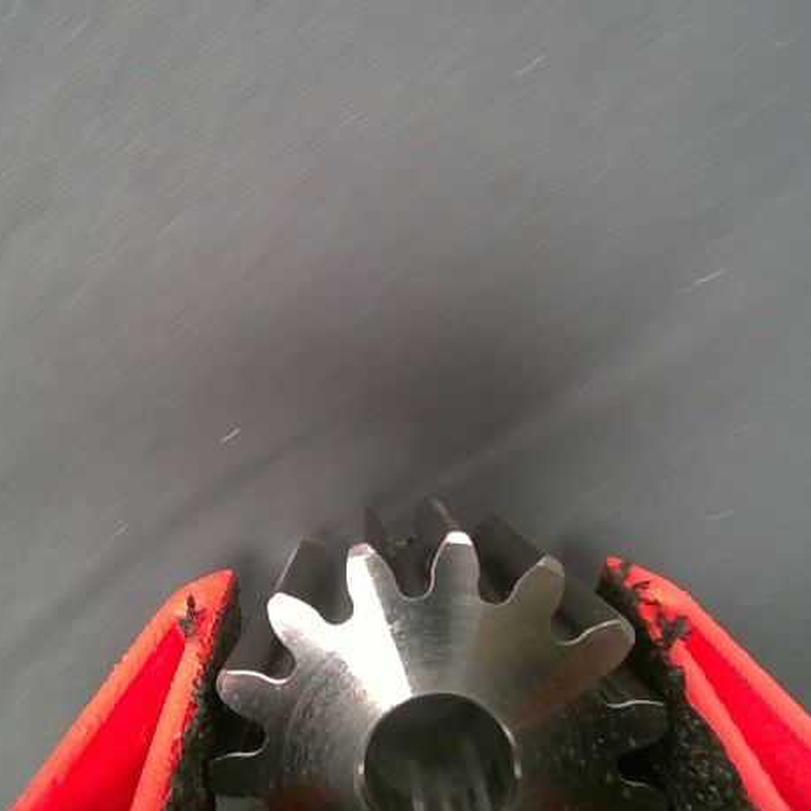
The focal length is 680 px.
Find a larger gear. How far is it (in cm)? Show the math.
Position in the image: (452, 708)
Edges: (222, 672), (621, 672)
Size in the image = 621 − 222 = 399 px
Actual size ≈ 4.3 cm
Distance = focal length × actual size ÷ size in the image = 680 × 4.3 ÷ 399 = 7.3 cm
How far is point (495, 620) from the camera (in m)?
0.070
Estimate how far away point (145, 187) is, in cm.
10.3
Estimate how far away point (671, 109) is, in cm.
10.8
